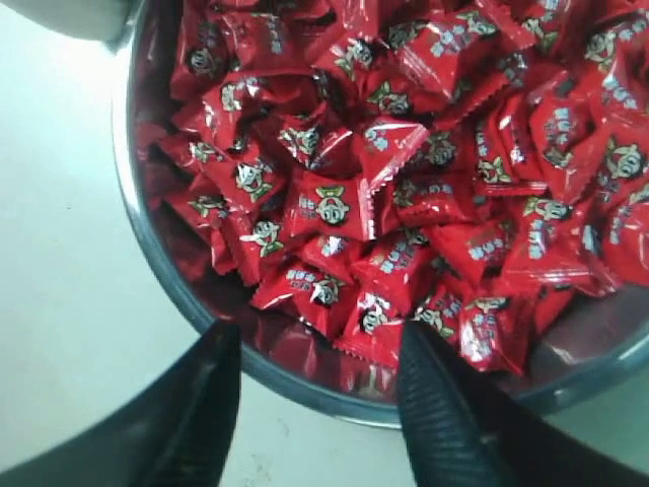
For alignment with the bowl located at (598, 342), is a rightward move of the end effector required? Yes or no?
yes

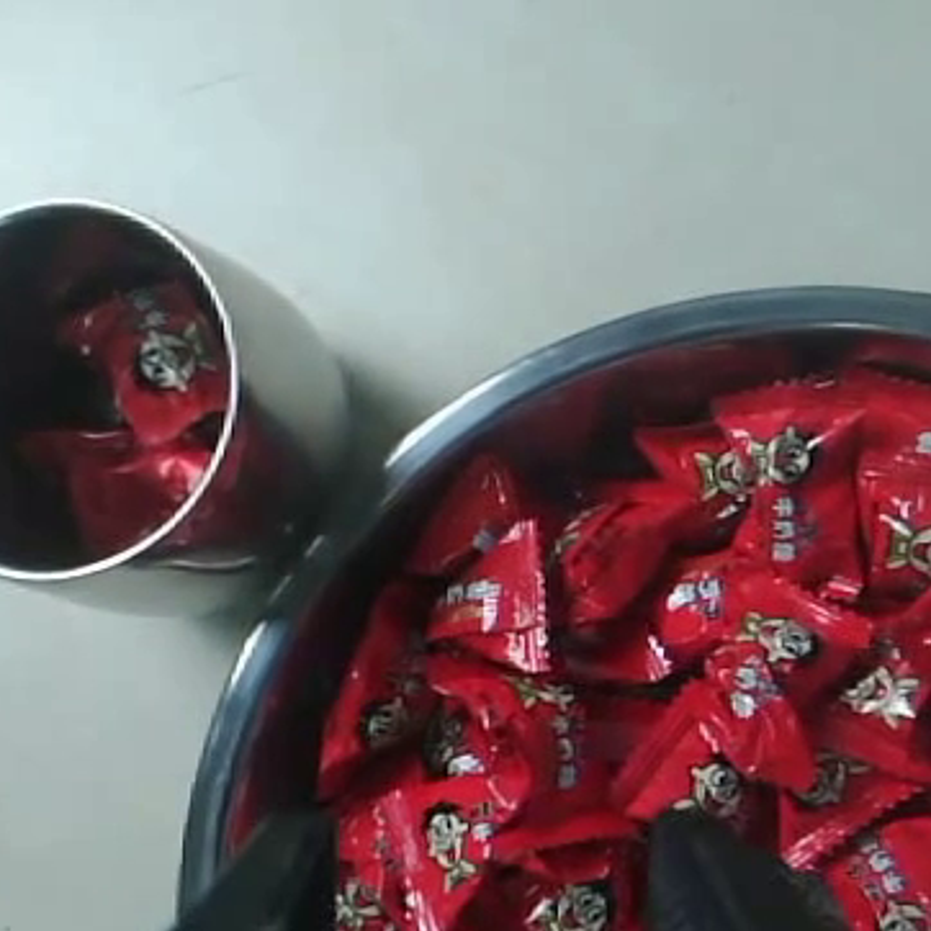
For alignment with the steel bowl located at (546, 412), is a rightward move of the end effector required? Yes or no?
yes

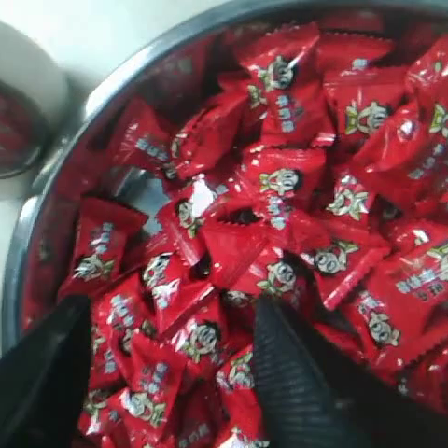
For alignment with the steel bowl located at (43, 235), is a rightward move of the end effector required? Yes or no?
no

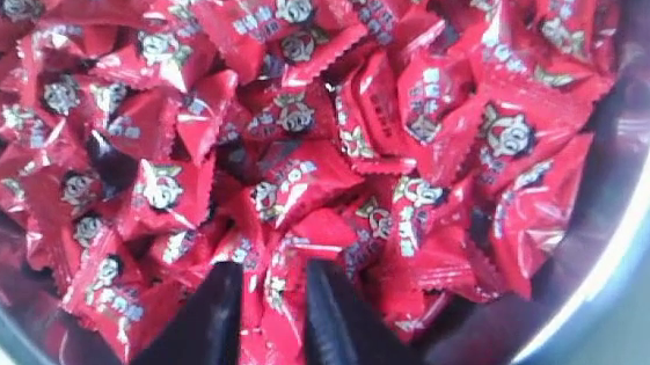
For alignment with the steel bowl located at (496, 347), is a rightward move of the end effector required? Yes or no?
yes

